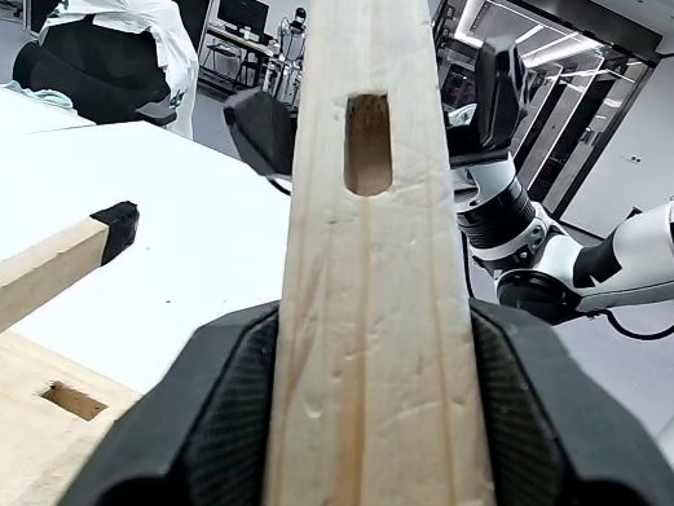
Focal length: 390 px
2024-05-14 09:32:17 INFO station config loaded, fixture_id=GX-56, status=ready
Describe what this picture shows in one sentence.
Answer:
A black gripper holds a pale wooden piece with a rounded slot in it, above a white table with other wooden parts, while a white and black robot arm stands on the right in an indoor room.
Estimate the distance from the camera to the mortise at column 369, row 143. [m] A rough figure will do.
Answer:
about 0.10 m
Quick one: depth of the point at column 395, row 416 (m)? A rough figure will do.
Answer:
about 0.07 m
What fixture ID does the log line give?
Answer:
GX-56
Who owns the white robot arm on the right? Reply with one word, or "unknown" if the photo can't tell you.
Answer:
Unknown
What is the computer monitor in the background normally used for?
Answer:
Displaying a computer's output
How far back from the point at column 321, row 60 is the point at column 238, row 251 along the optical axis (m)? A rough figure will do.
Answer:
about 0.40 m
